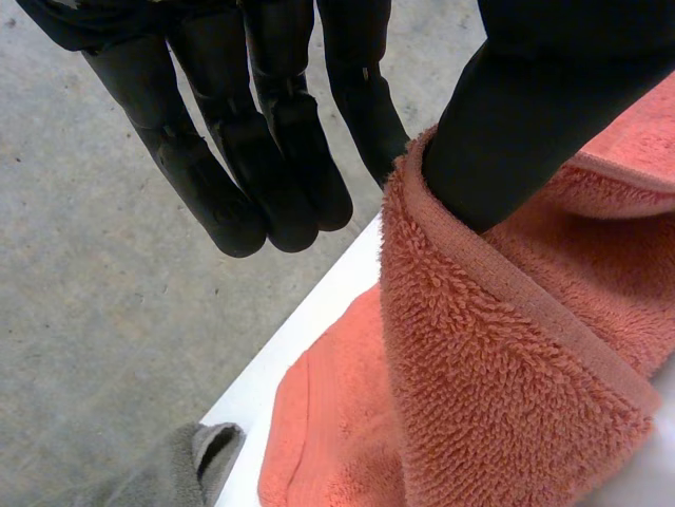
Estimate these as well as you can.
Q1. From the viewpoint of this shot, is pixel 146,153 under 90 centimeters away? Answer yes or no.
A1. Yes

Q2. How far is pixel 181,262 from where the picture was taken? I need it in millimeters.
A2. The range from the camera to pixel 181,262 is 542 millimeters.

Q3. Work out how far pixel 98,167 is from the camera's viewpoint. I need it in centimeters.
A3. From the lens, pixel 98,167 is about 50.6 centimeters away.

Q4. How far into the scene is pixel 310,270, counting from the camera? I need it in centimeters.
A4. The estimated depth of pixel 310,270 from the camera is 61.0 centimeters.

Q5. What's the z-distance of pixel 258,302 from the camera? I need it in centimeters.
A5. Pixel 258,302 is at a depth of 58.1 centimeters.

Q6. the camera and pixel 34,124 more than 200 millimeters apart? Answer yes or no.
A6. Yes

